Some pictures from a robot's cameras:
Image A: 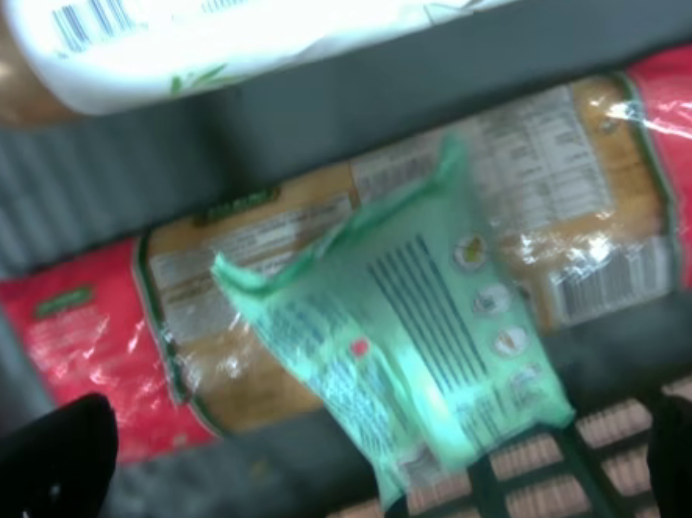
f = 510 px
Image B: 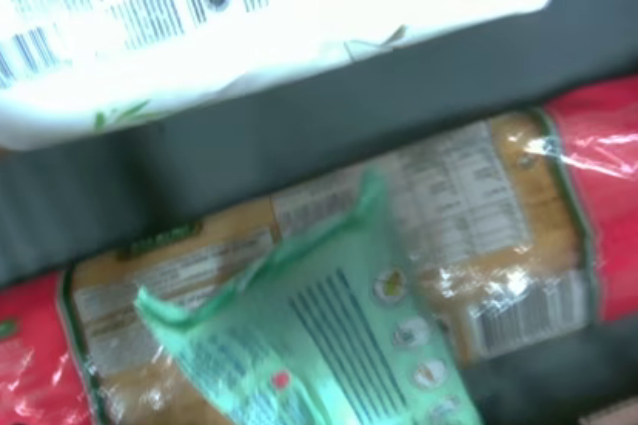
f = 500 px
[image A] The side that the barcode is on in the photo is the right.
